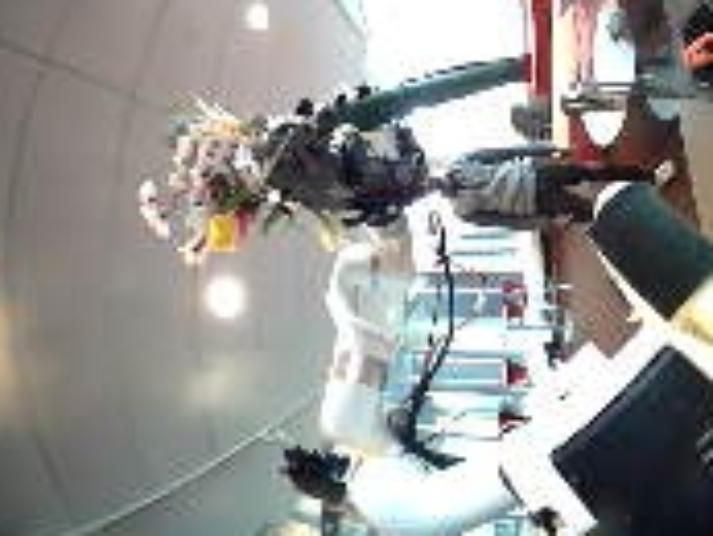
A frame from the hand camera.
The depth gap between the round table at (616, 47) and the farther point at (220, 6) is 164 cm.
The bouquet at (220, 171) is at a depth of 37 cm.
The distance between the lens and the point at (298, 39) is 273 cm.
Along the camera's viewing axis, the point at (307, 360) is 301 cm out.
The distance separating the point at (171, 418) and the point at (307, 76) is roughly 318 cm.
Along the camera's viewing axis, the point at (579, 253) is 333 cm out.
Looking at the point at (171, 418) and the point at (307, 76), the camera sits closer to the point at (171, 418).
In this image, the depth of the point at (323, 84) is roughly 321 cm.
